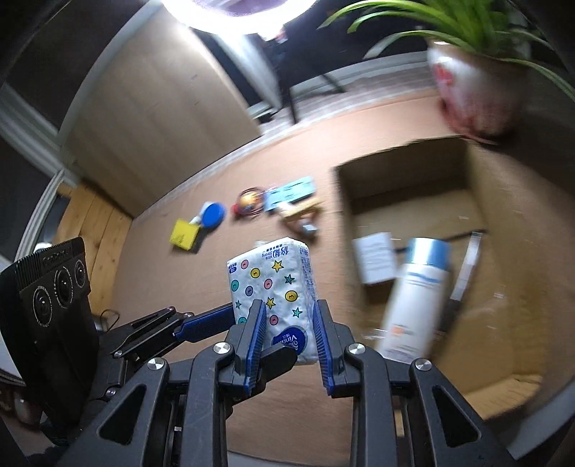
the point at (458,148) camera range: 182 millimeters.
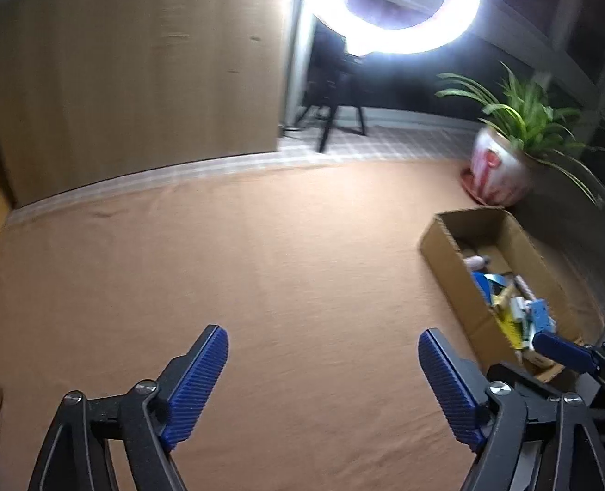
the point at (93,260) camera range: 321 millimeters.
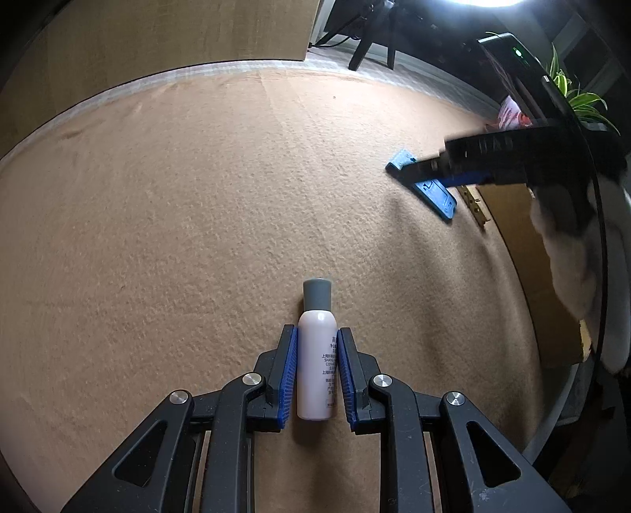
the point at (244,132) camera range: 186 millimeters.
